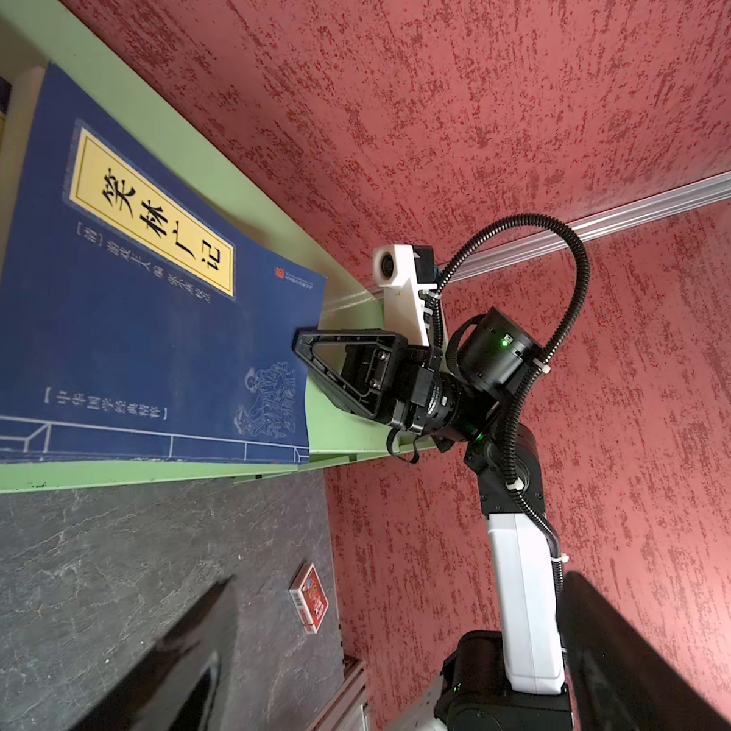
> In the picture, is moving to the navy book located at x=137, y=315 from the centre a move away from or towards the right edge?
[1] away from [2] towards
[1]
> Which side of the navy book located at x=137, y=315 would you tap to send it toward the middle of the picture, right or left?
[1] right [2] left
[2]
